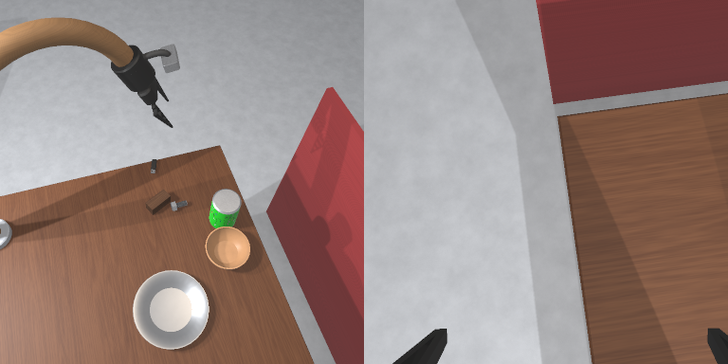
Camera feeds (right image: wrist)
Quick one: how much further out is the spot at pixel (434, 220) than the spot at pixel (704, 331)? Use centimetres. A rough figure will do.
75
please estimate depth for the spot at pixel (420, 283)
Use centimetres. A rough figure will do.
106
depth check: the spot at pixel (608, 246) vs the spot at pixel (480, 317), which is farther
spot at pixel (480, 317)
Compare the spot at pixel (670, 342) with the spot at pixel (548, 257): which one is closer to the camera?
spot at pixel (670, 342)
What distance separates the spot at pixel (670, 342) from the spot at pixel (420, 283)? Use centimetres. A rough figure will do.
80
